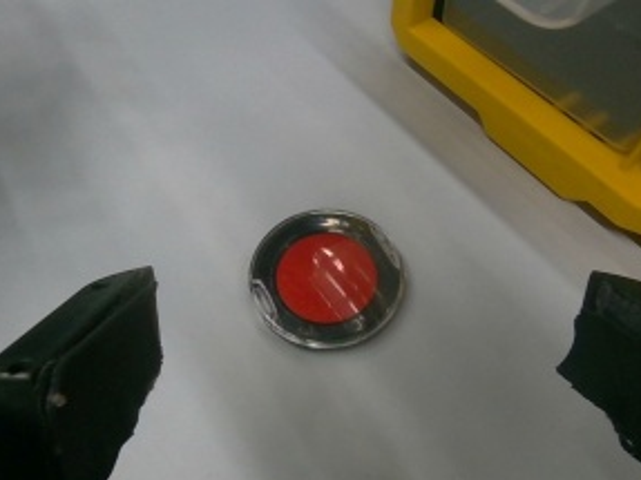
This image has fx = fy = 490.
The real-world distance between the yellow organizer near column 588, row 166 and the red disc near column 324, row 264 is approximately 4 in.
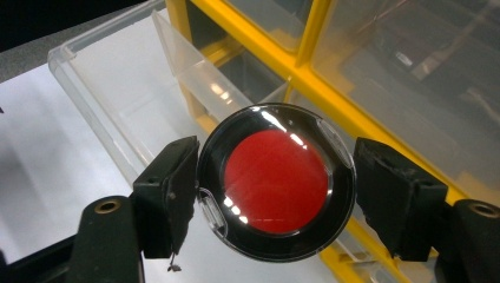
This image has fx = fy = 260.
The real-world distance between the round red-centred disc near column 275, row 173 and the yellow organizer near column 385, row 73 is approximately 3 in.
